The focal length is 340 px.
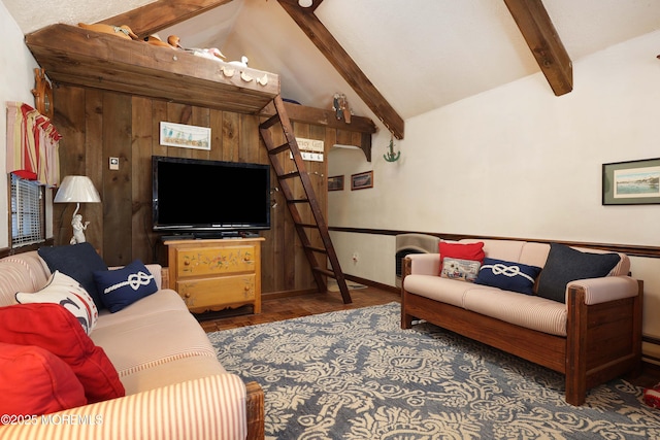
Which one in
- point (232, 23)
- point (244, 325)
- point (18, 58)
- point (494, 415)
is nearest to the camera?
point (494, 415)

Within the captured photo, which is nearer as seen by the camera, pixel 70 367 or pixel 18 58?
pixel 70 367

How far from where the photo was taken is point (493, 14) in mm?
2547

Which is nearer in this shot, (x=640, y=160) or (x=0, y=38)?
(x=0, y=38)

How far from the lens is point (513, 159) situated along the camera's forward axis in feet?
9.88

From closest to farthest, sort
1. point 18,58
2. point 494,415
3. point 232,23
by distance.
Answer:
point 494,415 → point 18,58 → point 232,23

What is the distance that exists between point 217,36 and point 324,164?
201 centimetres

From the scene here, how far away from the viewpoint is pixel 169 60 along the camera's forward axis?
8.68ft

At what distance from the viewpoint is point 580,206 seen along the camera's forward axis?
254cm

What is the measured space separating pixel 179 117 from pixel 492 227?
10.8 feet

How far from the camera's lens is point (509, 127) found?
3.03 m

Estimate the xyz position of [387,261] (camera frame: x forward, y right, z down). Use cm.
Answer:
(448, 76, 55)

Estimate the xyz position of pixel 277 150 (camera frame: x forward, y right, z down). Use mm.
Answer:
(3766, -582, -772)

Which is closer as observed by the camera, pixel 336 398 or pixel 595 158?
pixel 336 398

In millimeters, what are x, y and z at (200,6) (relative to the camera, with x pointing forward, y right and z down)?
(2768, -1063, -1753)

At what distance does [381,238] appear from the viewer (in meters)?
4.61

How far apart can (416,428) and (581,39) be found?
2794 millimetres

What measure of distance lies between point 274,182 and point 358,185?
1481 millimetres

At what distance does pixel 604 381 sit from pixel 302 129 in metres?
3.56

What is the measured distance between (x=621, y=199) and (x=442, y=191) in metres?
1.58

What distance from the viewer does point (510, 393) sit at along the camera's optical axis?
72.7 inches

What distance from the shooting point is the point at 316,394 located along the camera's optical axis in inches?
71.6

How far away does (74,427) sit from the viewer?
0.65 metres
